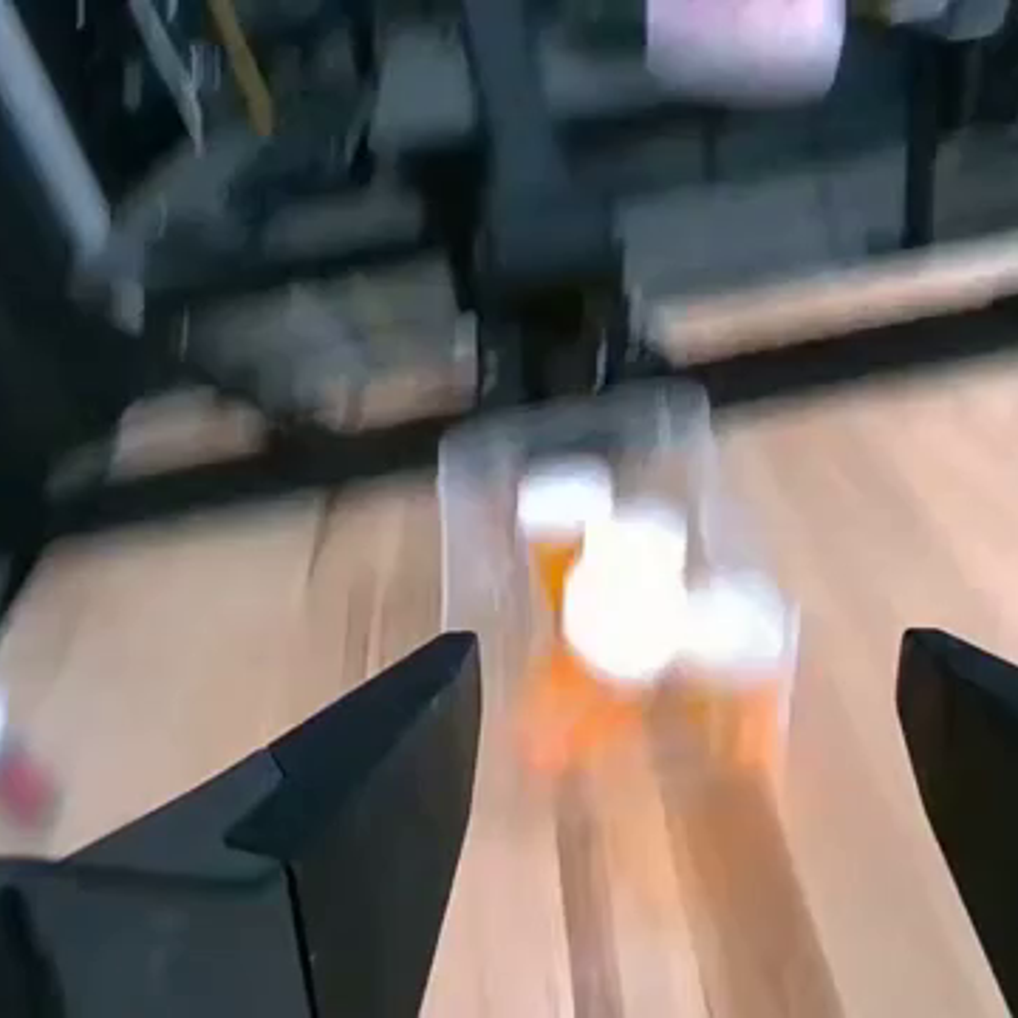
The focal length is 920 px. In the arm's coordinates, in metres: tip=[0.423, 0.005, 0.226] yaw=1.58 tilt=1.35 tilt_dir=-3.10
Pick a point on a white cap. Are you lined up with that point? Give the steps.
White cap: at (569, 484)
Going straight down, the gripper lands: below the picture
Gap right in the picture: about -0.055 m
Gap up in the picture: about 0.299 m
Picture right, in the arm's axes = (cos(yaw), sin(yaw)) = (cos(1.58), sin(1.58)) = (-0.009, 1.000)
Picture up, in the arm's axes = (-sin(yaw), cos(yaw)) = (-1.000, -0.009)
Move = gap right * picture right + gap up * picture up = -0.055 * (-0.009, 1.000) + 0.299 * (-1.000, -0.009) = (-0.299, -0.058) m
Goal = tip + move = (0.423, 0.005) + (-0.299, -0.058) = (0.124, -0.053) m
Length of the move = sqrt((-0.299)^2 + (-0.058)^2) = 0.305 m
Lined up (within 0.02 m)? 0.305 >= 0.02, so no
